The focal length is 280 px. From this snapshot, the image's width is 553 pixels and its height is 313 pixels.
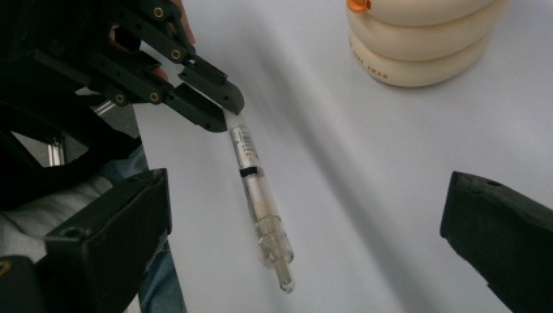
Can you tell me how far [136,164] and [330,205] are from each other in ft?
1.07

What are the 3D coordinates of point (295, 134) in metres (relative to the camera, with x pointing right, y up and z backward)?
(0.017, 0.019, -0.246)

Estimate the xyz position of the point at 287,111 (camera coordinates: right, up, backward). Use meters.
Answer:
(0.010, 0.041, -0.257)

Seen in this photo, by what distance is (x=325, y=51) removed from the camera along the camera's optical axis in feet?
0.88

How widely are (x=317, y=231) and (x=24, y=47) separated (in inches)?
8.33

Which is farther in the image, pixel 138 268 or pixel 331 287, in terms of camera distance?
pixel 331 287

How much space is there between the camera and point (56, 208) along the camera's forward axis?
39.4cm

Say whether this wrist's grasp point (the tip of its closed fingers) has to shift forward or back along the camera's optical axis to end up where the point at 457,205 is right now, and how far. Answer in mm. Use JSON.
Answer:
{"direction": "back", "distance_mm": 29}

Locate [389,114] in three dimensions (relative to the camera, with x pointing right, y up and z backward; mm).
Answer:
(90, 34, -226)

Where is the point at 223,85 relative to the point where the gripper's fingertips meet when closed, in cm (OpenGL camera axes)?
(-4.1, 5.0, -6.0)

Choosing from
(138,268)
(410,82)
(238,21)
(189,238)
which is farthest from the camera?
(238,21)

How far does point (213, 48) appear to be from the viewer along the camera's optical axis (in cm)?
31.8

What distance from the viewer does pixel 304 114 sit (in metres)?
0.25

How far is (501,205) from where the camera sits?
0.224 feet

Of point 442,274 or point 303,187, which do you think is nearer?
point 442,274

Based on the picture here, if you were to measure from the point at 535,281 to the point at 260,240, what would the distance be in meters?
0.09

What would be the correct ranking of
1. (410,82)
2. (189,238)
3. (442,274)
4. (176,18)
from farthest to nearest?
(189,238) > (410,82) > (442,274) > (176,18)

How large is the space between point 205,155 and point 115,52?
4.80 inches

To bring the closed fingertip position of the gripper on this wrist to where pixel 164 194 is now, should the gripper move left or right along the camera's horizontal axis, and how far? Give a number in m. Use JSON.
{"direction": "left", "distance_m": 0.042}

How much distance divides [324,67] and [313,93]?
0.03 m

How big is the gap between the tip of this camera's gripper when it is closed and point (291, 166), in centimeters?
12.5

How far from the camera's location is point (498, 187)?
7.5cm

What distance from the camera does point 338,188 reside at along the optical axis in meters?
0.22

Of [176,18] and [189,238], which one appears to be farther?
[189,238]

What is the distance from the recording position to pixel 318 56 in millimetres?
268

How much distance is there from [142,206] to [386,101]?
20.9 cm

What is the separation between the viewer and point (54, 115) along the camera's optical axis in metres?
0.48
